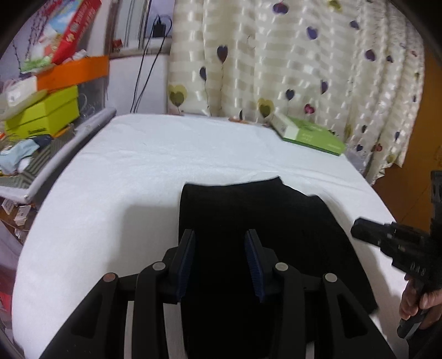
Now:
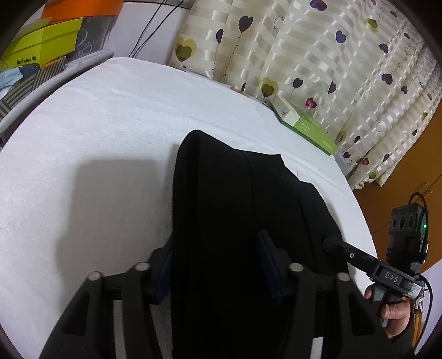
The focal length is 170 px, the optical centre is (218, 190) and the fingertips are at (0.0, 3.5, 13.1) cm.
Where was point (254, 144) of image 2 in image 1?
[256, 172]
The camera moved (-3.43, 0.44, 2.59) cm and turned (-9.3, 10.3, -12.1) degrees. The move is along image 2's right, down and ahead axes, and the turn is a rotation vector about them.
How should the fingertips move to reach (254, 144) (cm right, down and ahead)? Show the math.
Match in image 1: (256, 172)
Lens distortion: small
Without the rotation = (256, 172) rotated by (9.3, -10.3, 12.1) degrees = (231, 150)
Disparity in x = 231 - 254 = -23 px
Pixels from centre = 231 - 218 = 13 px
Depth = (focal length × move right - pixels from centre × move ahead) / disparity = (170 × (-3.43) - 13 × 2.59) / (-23) = (-583.1 - 33.67) / (-23) = -616.77 / (-23) = 26.8 cm
Right of the camera ≈ 6.0 cm
Down from the camera ≈ -7.5 cm
From the fingertips = (right, down, depth) - fingertips = (6.0, -7.5, 26.8) - (0.0, 3.5, 13.1) = (6.0, -11.0, 13.7) cm
If I closed now, would that point be between the fingertips? no
